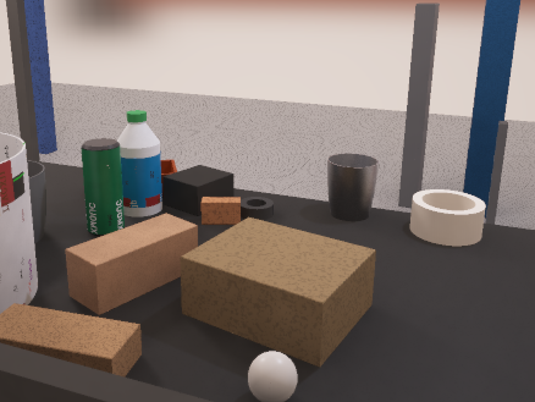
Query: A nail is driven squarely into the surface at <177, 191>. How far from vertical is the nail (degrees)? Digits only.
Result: 90
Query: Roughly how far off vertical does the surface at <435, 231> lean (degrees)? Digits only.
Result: 0
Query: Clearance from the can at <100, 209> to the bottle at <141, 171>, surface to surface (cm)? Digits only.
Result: 3.2
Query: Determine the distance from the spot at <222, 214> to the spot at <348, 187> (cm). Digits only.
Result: 19.5
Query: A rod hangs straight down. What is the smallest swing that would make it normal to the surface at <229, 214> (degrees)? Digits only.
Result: 90
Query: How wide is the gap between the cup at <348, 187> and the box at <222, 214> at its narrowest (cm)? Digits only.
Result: 14.0
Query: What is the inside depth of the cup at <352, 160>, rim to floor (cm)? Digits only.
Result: 8.4
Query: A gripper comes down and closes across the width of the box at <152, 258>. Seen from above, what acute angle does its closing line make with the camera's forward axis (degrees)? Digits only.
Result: 50
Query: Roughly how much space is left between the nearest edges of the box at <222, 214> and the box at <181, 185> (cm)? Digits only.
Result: 1.2
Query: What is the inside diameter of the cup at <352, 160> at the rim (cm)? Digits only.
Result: 7.5
